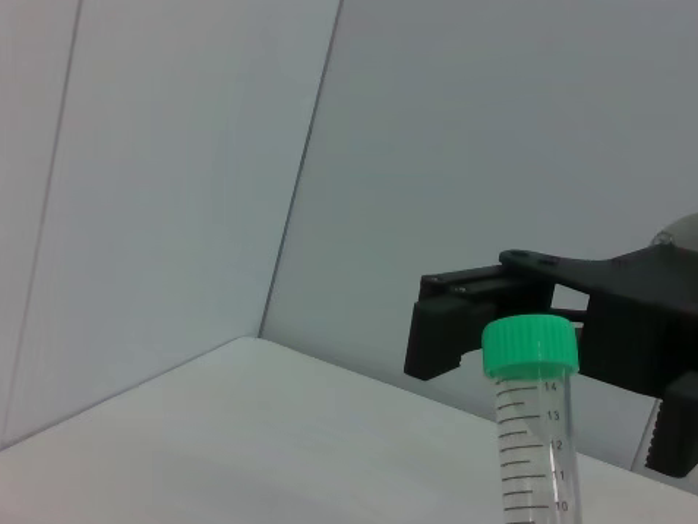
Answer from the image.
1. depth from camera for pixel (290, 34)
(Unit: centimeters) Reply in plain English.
The range from the camera to pixel (290, 34) is 75.1 cm.
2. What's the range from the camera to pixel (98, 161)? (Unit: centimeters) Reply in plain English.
Looking through the camera, pixel (98, 161) is about 54.6 cm away.
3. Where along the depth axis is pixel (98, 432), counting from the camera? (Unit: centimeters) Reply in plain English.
From the lens, pixel (98, 432) is about 60.5 cm away.
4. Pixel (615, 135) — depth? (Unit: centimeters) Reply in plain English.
Seen from the camera, pixel (615, 135) lies at a depth of 78.8 cm.
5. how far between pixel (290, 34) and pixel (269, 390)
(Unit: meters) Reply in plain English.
The segment joining pixel (290, 34) and pixel (269, 390) has a length of 0.302 m.
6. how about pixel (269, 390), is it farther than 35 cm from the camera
yes
